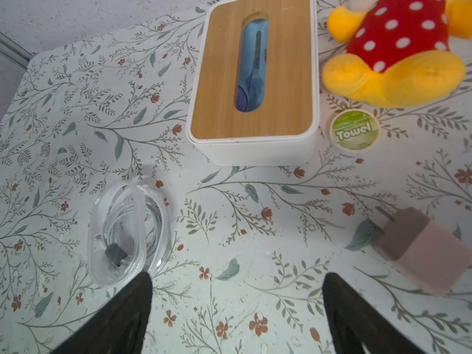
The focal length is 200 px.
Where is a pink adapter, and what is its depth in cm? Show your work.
Pixel: (424, 250)
Endpoints: (397, 269), (435, 221)
Size in the image = sqrt((435 - 397)^2 + (269 - 221)^2) = 61 px
True size ≈ 4.4 cm
Depth = focal length * true size / size in the image = 200 * 4.4 / 61 = 14.4 cm
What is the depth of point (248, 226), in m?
0.213
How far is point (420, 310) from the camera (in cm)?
15.6
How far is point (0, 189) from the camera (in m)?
0.357
